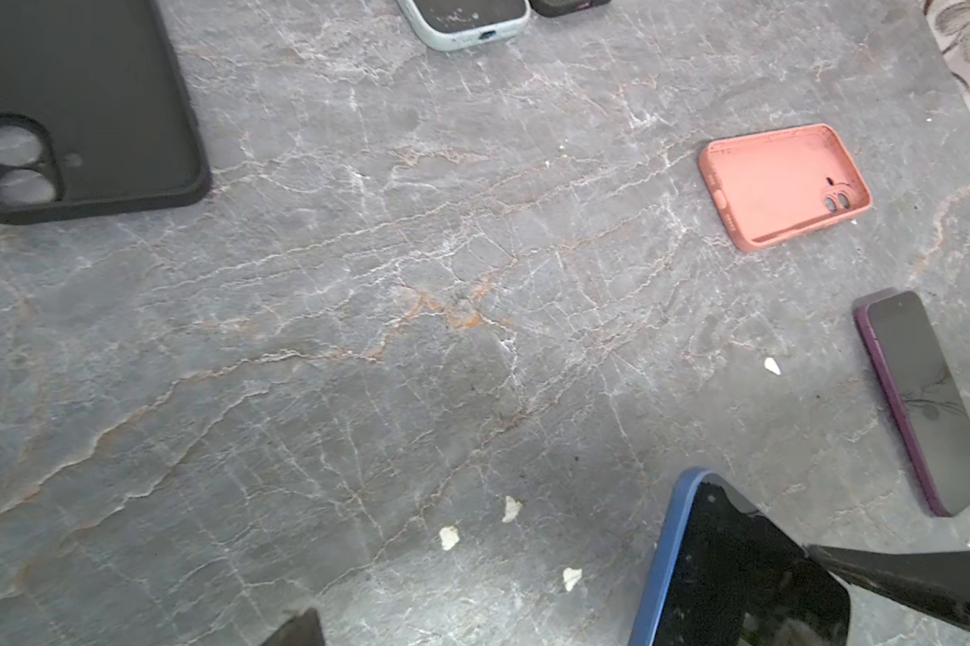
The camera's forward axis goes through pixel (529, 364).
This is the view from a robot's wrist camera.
**the fingertips are the origin. camera axes are x right, y down, z forward. where is the purple-edged phone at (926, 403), in m?**
(0.270, -0.024, 0.253)

